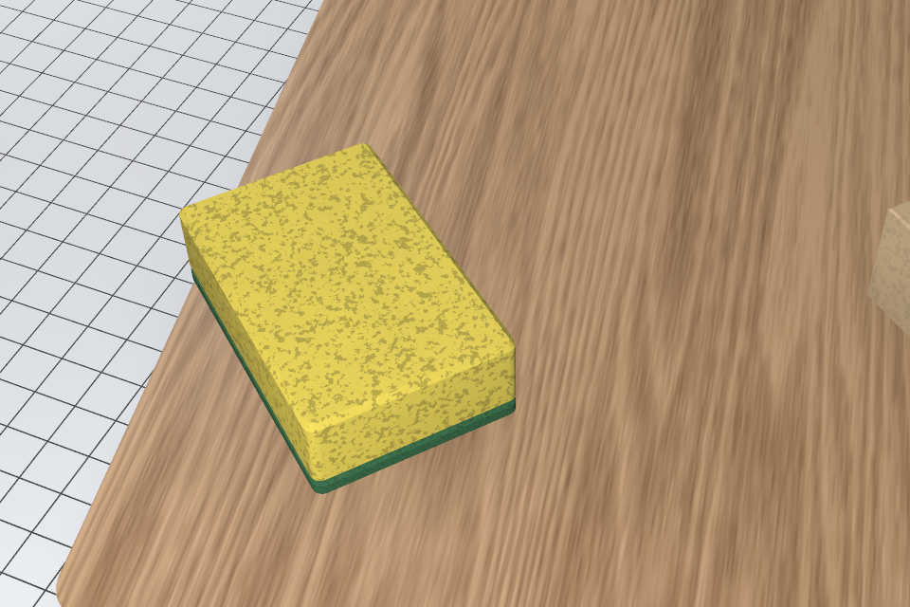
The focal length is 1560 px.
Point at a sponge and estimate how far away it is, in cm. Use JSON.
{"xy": [349, 316], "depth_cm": 50.7}
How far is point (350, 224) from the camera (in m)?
0.536
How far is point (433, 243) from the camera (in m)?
0.529
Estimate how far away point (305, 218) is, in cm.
53.9
